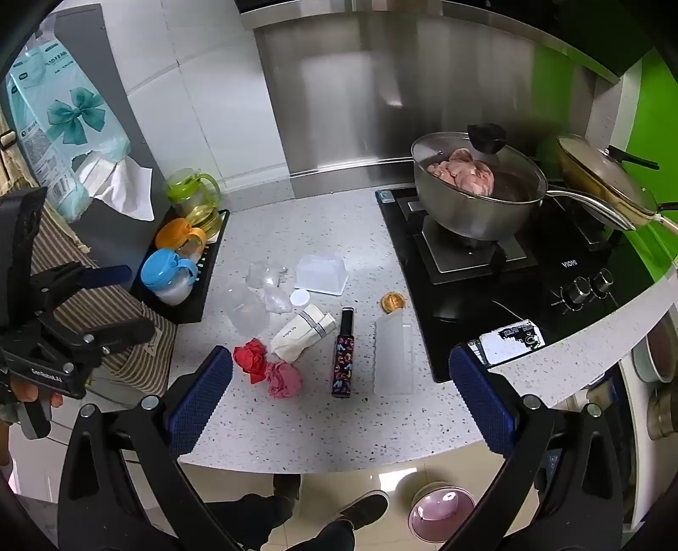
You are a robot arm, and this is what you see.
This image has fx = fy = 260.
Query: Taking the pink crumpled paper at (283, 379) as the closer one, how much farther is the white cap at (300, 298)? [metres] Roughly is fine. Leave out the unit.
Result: 0.11
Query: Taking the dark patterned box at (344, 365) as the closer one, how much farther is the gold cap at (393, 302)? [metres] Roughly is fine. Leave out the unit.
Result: 0.06
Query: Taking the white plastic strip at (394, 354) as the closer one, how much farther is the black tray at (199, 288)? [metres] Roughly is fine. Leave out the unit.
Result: 0.12
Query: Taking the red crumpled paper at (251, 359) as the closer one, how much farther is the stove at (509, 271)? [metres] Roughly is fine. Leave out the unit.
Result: 0.07
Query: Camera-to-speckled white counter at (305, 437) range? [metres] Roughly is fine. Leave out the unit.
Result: 0.28
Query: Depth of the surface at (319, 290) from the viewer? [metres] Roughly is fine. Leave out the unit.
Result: 0.41
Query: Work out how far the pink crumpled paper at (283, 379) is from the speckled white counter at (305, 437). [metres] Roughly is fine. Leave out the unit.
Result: 0.08
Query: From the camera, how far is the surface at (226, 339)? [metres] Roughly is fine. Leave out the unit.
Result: 0.38
